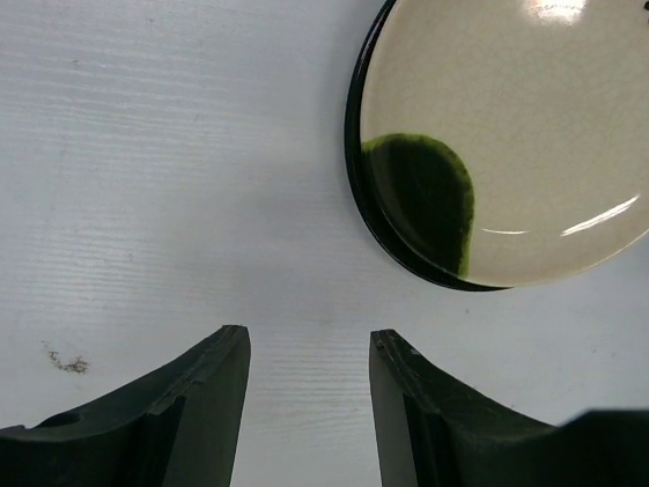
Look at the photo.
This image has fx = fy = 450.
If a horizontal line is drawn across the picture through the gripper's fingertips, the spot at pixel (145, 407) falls below it.
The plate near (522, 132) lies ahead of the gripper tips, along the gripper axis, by 10.1 centimetres.
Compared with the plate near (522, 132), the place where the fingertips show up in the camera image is lower.
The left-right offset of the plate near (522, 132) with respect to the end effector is 9.4 centimetres right.
